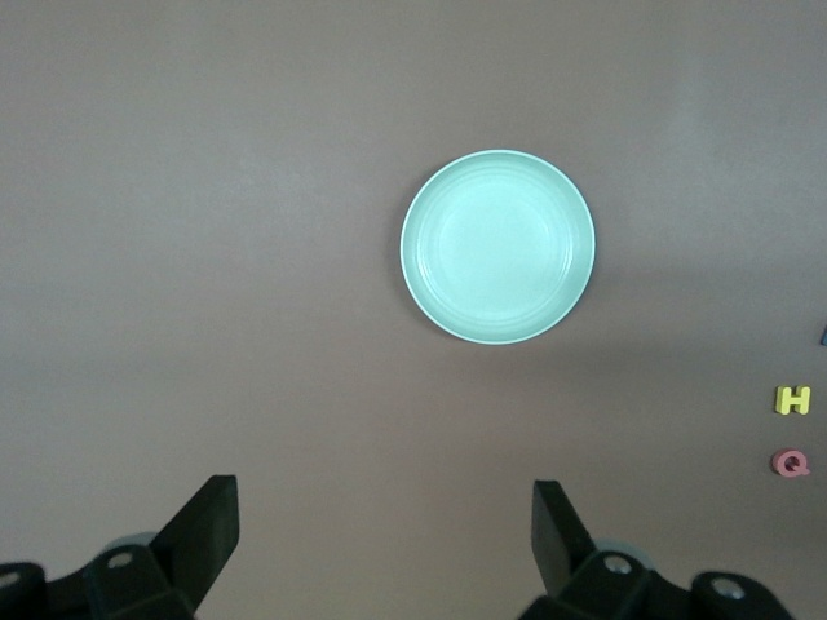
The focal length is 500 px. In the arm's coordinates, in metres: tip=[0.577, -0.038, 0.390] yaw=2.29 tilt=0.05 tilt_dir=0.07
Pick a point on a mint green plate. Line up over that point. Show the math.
Mint green plate: pixel (498, 231)
Spot straight below the gripper: (419, 326)
Offset right in the image ≈ 0.085 m
Offset up in the image ≈ 0.102 m
Image right, in the arm's axes = (cos(yaw), sin(yaw)) = (cos(2.29), sin(2.29)) = (-0.659, 0.752)
Image up, in the arm's axes = (-sin(yaw), cos(yaw)) = (-0.752, -0.659)
Move = offset right × image right + offset up × image up = 0.085 × (-0.659, 0.752) + 0.102 × (-0.752, -0.659) = (-0.133, -0.003) m
Goal = tip + move = (0.577, -0.038) + (-0.133, -0.003) = (0.444, -0.041) m
Length of the move = √((-0.133)² + (-0.003)²) = 0.133 m
Lined up before the move (within 0.02 m)? 0.133 ≥ 0.02, so no
